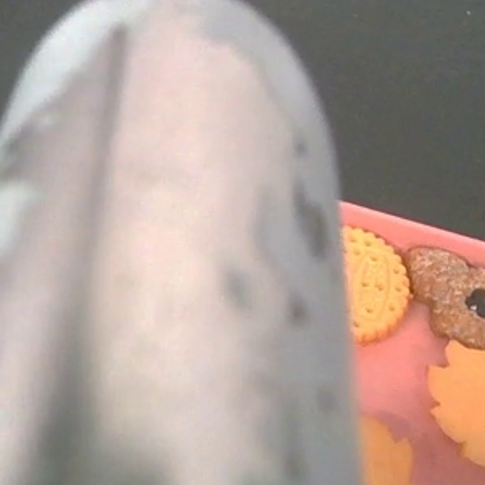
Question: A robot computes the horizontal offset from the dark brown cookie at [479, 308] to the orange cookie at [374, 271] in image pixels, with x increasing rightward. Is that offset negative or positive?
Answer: negative

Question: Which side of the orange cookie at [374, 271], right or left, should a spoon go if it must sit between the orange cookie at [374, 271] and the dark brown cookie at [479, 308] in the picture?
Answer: right

